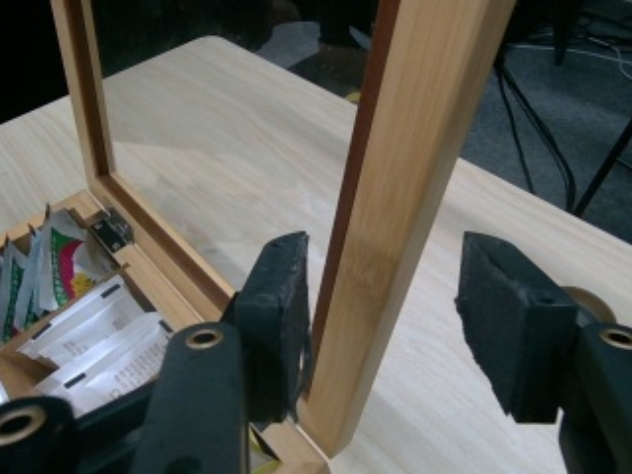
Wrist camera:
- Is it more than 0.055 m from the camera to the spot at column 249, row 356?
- yes
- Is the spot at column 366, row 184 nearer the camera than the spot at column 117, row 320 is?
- yes
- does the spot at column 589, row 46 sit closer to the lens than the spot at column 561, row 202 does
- no
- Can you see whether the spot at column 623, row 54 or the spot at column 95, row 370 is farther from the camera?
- the spot at column 623, row 54
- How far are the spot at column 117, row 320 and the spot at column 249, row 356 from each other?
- ~0.195 m
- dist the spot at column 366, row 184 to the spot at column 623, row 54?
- ~2.077 m
